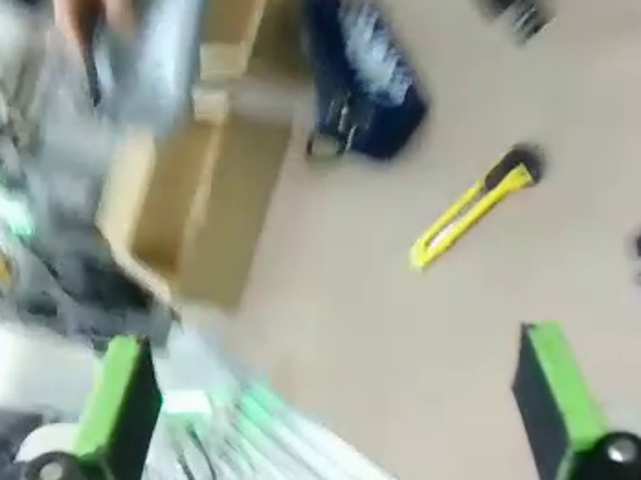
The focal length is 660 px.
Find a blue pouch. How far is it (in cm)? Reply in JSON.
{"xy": [370, 103], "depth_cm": 57.3}
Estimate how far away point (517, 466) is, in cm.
42.4
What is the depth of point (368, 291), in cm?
59.7
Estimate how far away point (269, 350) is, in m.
0.695
